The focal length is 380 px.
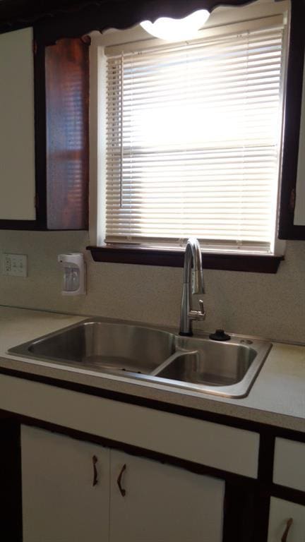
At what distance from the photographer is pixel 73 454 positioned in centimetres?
119

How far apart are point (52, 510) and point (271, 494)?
2.38 feet

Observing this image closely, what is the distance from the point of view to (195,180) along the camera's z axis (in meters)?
1.57

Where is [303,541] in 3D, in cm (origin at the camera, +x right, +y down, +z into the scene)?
(36, 65, 92)

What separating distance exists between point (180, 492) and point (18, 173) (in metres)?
1.29

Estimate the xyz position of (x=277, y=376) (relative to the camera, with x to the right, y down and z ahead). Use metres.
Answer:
(0.36, 0.31, 1.11)

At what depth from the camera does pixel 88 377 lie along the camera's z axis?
1121 millimetres

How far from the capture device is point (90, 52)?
1.67 meters

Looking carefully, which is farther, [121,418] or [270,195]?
[270,195]

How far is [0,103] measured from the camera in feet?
5.13

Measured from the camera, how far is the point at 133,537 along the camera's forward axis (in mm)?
1123

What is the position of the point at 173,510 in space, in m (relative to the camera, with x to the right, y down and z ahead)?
(0.06, 0.66, 1.06)

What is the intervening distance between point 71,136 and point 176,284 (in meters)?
0.77

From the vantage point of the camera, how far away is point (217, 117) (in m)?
1.51

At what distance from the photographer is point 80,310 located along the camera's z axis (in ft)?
5.90

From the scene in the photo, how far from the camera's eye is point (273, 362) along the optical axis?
123cm

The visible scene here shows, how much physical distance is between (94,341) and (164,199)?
0.69 m

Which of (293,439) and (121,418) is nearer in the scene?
(293,439)

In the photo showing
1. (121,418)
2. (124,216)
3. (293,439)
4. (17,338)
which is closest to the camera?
(293,439)

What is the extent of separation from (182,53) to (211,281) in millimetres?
921

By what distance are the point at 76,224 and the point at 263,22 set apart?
3.49 ft

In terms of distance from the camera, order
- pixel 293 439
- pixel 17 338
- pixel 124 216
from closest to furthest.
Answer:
1. pixel 293 439
2. pixel 17 338
3. pixel 124 216
